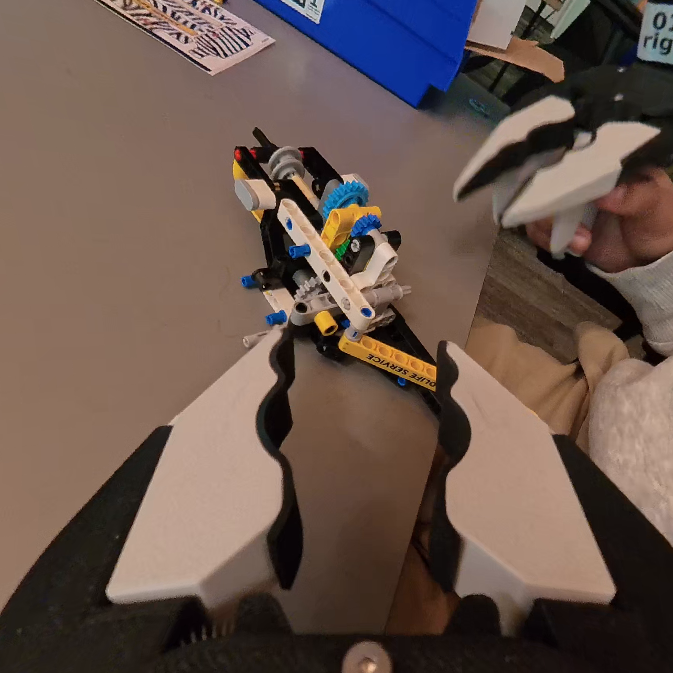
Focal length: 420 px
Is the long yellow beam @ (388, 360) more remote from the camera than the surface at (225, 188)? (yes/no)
no
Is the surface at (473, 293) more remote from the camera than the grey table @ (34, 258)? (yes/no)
yes
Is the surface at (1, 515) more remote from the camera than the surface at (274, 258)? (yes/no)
no
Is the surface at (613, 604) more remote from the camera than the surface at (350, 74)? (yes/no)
no
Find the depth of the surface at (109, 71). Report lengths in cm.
~28.0 cm
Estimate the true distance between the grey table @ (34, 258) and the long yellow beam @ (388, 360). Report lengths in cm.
~14.8 cm
